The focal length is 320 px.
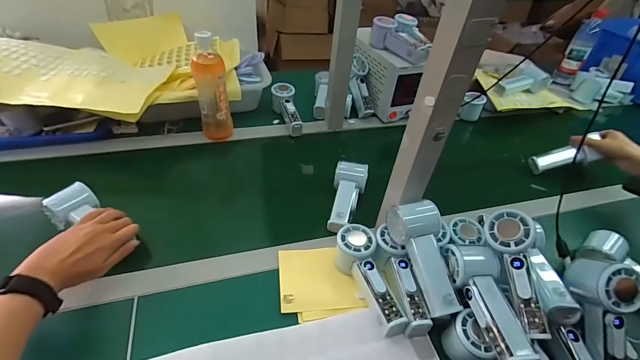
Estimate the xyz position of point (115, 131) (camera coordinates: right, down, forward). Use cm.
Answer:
(-44.1, -10.6, 69.7)

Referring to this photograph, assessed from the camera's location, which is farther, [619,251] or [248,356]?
[619,251]

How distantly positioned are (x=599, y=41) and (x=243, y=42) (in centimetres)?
104.2

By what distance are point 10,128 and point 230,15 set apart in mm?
550

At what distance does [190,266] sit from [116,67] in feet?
1.578

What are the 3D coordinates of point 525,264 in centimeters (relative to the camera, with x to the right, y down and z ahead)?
(25.6, 10.5, 40.2)

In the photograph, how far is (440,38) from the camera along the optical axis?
343 millimetres

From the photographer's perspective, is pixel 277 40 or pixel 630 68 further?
pixel 277 40

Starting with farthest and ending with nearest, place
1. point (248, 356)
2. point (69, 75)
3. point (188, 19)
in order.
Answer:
point (188, 19) > point (69, 75) > point (248, 356)

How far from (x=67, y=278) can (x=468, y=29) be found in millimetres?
545

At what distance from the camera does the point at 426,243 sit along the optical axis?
1.443 feet

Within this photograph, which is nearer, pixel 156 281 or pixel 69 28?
pixel 156 281

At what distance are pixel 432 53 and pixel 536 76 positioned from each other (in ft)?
2.159

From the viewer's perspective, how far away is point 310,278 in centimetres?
48.3

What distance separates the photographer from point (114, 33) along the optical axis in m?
0.728

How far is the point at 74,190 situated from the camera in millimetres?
509

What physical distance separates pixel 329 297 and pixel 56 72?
69.1cm

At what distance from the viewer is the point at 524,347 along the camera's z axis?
14.04 inches

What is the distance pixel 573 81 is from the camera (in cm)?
100.4

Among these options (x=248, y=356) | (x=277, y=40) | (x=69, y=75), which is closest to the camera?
(x=248, y=356)

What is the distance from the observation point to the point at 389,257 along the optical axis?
475 millimetres

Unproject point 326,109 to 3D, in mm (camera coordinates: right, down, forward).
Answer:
(17, -169, 772)

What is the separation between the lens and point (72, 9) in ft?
2.843
